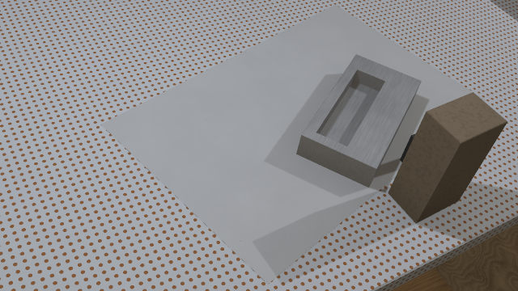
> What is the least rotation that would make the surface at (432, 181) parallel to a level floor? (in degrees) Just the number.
90
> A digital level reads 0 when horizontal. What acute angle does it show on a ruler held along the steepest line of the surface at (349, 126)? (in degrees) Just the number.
0
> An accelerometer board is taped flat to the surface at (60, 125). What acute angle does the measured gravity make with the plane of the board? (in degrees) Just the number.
90
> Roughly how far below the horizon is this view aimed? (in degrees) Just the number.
46
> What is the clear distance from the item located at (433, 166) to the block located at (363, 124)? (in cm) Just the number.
2.3
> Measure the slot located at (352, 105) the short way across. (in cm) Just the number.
4.2
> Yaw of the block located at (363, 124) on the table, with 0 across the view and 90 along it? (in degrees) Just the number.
63
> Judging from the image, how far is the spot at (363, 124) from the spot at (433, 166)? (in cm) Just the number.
13.2
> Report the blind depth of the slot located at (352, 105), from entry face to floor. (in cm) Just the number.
2.0
